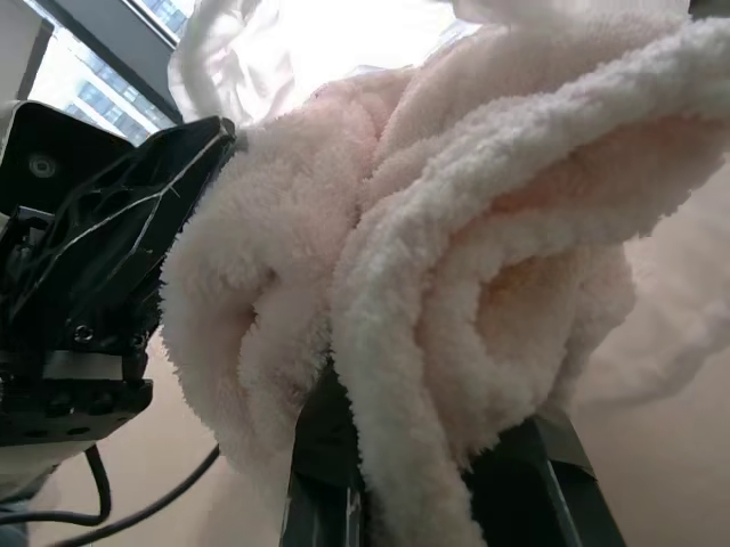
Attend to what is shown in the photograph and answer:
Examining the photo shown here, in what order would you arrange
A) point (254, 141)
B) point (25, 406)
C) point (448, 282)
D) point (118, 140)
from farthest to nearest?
point (118, 140) → point (25, 406) → point (254, 141) → point (448, 282)

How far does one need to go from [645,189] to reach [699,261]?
0.112 m

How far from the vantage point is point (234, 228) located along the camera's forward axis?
69 mm

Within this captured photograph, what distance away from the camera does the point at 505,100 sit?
0.202 feet

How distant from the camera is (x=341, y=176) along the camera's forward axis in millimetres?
74

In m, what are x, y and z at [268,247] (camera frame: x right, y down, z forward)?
(-0.014, -0.005, 0.068)

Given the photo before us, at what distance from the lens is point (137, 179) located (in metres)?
0.088

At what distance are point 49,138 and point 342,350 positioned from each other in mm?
133

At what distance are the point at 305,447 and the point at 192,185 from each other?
5.6 centimetres

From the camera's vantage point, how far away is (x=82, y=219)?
0.297ft

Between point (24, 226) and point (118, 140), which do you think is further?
point (118, 140)

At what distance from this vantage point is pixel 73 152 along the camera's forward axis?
0.457 feet

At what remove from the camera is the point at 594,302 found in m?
0.070

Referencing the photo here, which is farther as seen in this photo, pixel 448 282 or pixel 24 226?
pixel 24 226

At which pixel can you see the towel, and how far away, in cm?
(456, 262), 5.6 cm

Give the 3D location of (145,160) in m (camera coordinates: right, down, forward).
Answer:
(-0.042, -0.023, 0.087)

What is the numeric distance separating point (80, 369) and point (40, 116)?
0.080 metres

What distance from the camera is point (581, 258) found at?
62 mm
